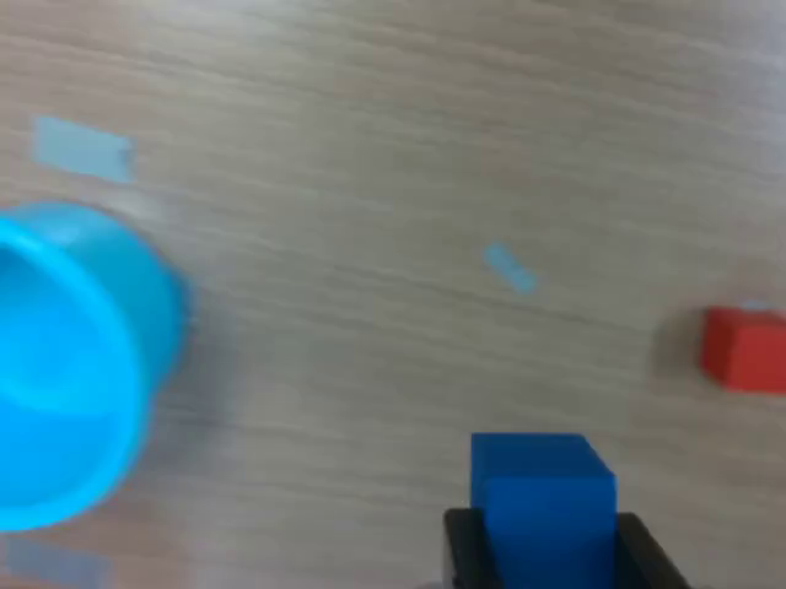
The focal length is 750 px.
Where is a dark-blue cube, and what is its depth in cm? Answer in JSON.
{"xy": [544, 491], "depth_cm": 14.0}
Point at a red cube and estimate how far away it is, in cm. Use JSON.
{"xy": [743, 346], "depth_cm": 26.2}
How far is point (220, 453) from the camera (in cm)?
30.4
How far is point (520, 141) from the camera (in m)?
0.267
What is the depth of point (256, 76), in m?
0.262
